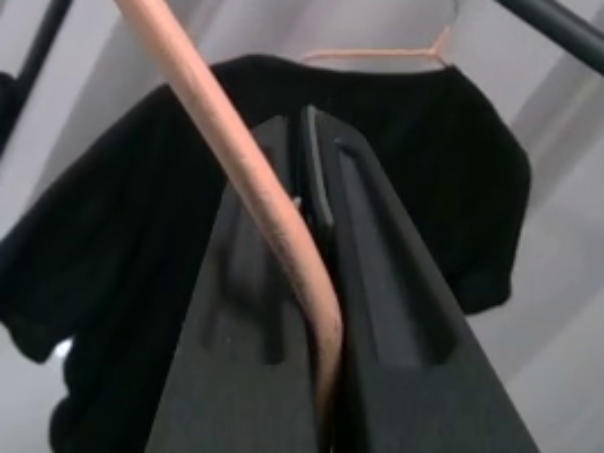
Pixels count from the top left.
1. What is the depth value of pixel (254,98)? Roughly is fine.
Its depth is about 0.56 metres.
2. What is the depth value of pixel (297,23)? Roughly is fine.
Its depth is about 1.12 metres.
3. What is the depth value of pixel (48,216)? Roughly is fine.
Its depth is about 0.58 metres.
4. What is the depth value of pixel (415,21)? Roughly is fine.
Its depth is about 1.02 metres.
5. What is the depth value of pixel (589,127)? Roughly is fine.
Its depth is about 0.95 metres.
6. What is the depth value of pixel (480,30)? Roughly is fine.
Its depth is about 0.97 metres.
